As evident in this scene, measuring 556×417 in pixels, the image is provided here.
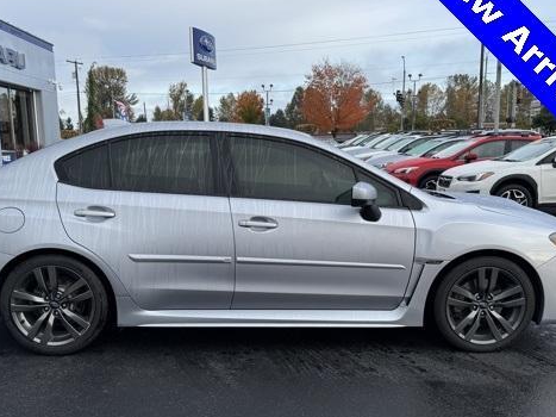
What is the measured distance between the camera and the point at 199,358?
165 inches

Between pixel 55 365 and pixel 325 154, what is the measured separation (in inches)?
95.0

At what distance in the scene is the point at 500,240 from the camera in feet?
13.8

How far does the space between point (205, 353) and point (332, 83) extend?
59181mm

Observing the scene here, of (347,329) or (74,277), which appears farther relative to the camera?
(347,329)

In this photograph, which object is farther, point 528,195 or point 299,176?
point 528,195

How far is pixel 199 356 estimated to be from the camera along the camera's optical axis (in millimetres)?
4210

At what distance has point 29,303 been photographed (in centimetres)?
404

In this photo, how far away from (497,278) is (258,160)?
6.26ft

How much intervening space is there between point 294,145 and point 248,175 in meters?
0.41

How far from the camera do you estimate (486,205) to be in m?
4.60

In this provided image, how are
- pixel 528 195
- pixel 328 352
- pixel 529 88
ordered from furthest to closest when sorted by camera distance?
pixel 528 195
pixel 328 352
pixel 529 88

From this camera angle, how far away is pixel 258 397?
11.8 feet

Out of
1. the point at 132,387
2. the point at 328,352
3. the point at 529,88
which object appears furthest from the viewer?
the point at 328,352

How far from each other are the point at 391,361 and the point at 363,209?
110 cm

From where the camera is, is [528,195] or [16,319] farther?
[528,195]

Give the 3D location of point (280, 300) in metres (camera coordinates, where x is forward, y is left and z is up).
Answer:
(4.16, -0.02, -0.65)

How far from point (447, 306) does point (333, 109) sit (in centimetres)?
5782

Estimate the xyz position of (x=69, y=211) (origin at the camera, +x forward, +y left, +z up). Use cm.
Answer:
(400, 143, -2)

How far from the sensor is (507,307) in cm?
431

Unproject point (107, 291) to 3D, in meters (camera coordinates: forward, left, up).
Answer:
(4.12, 1.21, -0.59)

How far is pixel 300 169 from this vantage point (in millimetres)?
4257

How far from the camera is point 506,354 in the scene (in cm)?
434
